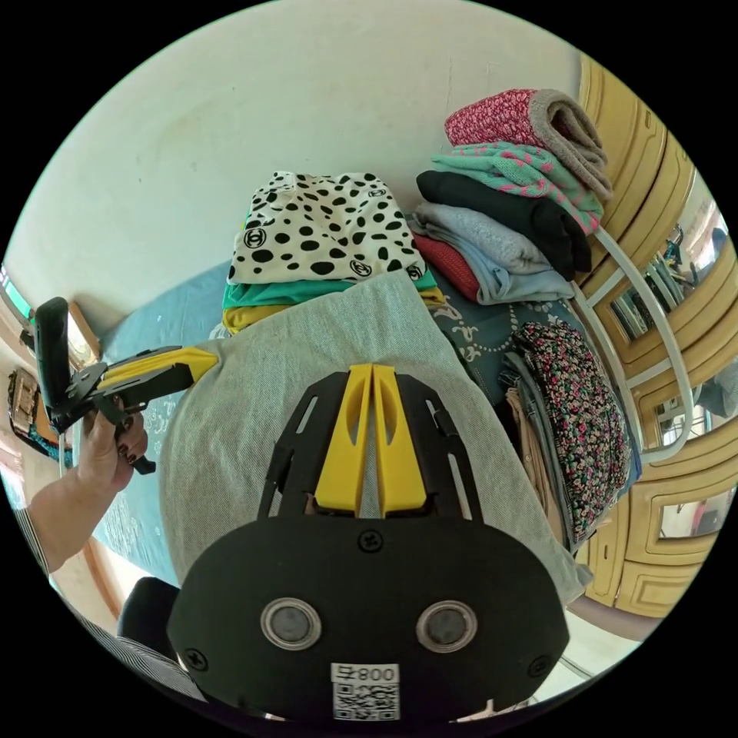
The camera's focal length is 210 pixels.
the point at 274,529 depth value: 4.5 cm.
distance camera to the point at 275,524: 4.6 cm.
